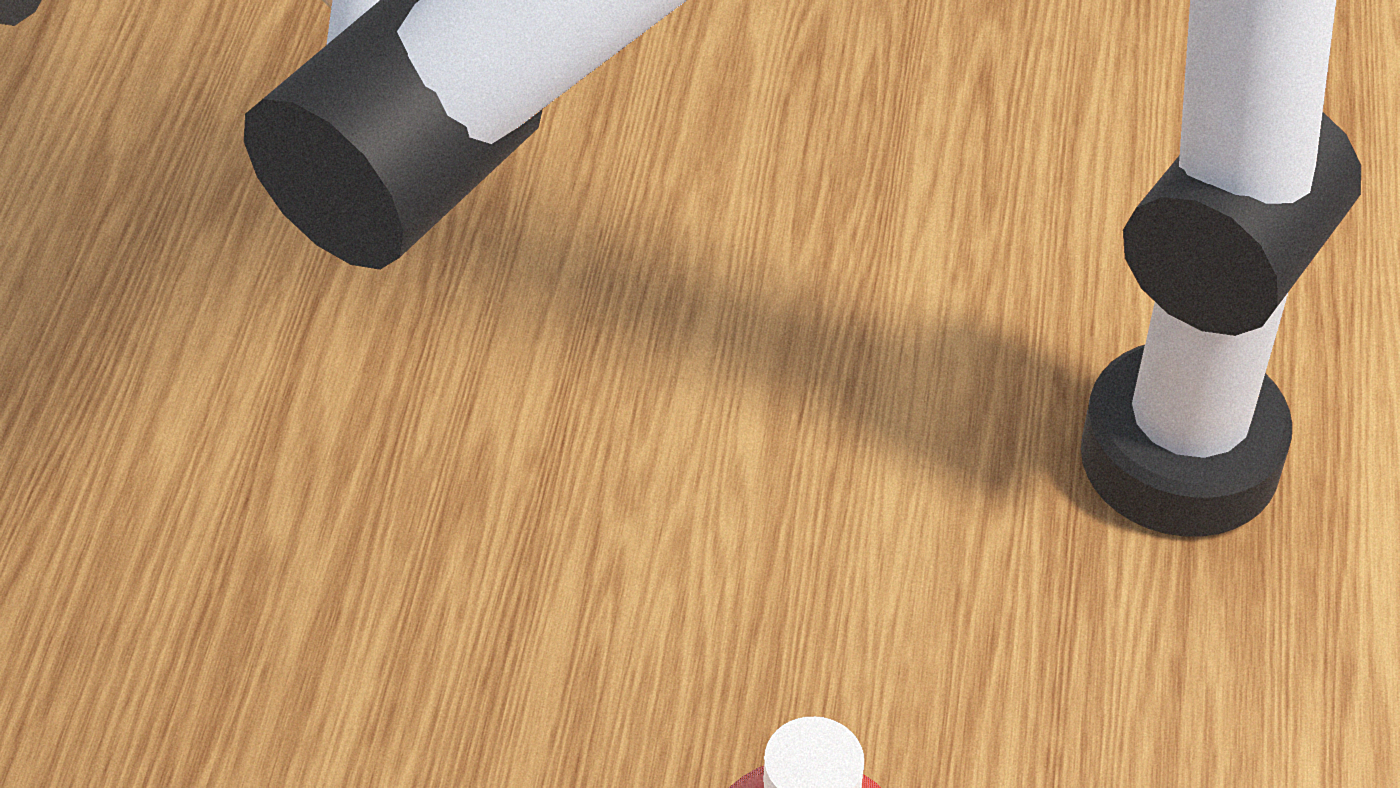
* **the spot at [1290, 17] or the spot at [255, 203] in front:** spot at [1290, 17]
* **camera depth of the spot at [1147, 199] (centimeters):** 89.8
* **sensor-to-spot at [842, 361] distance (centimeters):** 107.2
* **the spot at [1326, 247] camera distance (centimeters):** 111.6
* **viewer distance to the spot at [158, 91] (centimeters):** 117.8
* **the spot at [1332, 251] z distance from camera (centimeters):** 111.5
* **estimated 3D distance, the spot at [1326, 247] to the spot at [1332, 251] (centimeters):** 0.3
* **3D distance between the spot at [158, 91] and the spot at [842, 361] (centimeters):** 36.6
